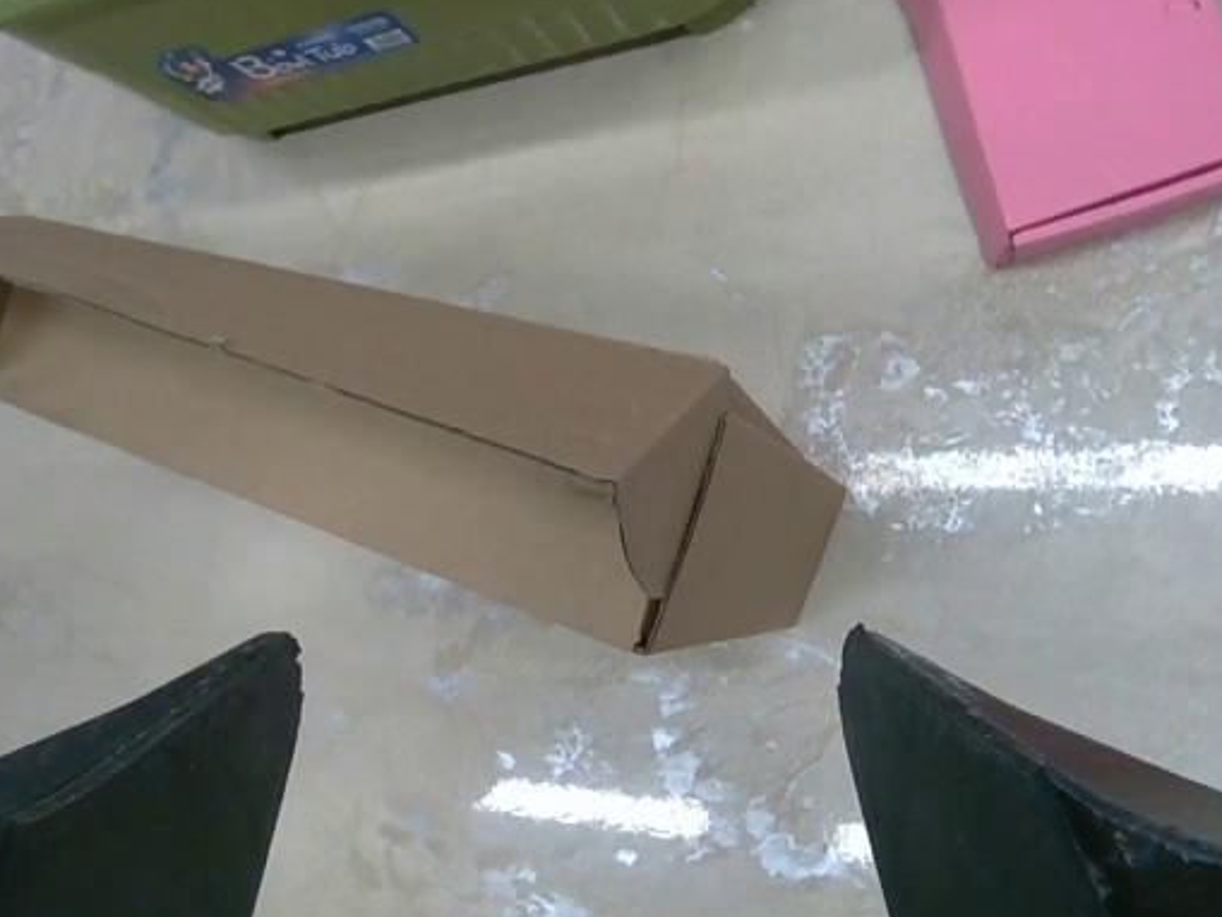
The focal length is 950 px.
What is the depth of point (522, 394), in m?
0.199
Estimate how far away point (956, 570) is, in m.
0.359
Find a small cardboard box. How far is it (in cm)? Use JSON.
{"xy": [594, 481], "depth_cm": 17.4}
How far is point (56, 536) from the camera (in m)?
0.565
